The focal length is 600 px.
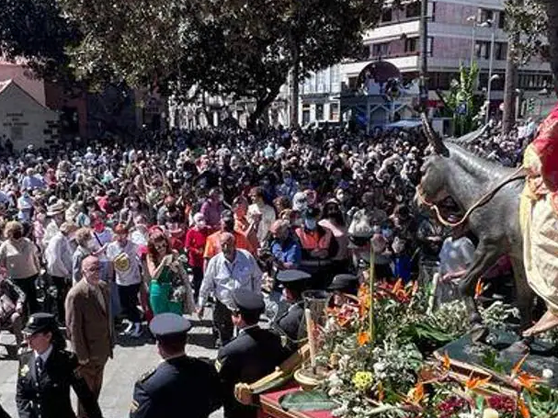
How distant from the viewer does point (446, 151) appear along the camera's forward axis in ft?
13.2

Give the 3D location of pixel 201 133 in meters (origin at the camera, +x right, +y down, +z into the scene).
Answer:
(-4.29, -4.29, 35.26)

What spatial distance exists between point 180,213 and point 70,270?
2.91 m

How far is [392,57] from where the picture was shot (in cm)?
4611

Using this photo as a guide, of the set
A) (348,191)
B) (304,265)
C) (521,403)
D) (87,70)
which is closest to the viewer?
(521,403)

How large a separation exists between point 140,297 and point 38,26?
25923 mm

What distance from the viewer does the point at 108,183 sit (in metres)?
16.7

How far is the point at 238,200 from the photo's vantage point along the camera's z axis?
444 inches

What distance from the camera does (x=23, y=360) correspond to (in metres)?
5.00

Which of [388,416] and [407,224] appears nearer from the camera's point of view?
[388,416]

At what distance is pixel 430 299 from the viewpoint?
4.93 m

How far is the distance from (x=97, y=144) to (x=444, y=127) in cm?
2461

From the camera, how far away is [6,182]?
701 inches

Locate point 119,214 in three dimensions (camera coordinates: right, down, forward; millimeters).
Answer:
(-2864, 108, 11391)

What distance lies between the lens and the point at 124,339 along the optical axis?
29.4 ft

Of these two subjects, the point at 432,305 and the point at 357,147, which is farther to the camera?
the point at 357,147

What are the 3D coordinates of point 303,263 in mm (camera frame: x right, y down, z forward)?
(375, 772, 8551)

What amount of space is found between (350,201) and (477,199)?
856cm

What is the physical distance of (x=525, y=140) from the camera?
1903cm

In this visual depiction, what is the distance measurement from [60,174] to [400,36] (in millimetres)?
33202

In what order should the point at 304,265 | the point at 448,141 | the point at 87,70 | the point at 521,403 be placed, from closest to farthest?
the point at 521,403 → the point at 448,141 → the point at 304,265 → the point at 87,70

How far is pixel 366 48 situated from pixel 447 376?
4693 cm
